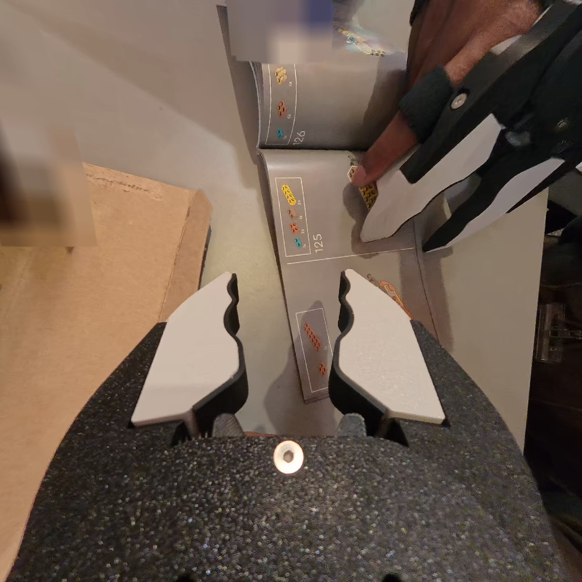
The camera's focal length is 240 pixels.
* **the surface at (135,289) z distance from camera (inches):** 5.8
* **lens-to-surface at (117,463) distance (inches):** 2.1
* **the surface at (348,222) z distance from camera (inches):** 7.6
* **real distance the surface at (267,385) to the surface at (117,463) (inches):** 4.5
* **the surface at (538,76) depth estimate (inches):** 3.9
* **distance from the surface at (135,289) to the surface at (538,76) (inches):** 8.6
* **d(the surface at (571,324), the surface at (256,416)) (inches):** 13.6
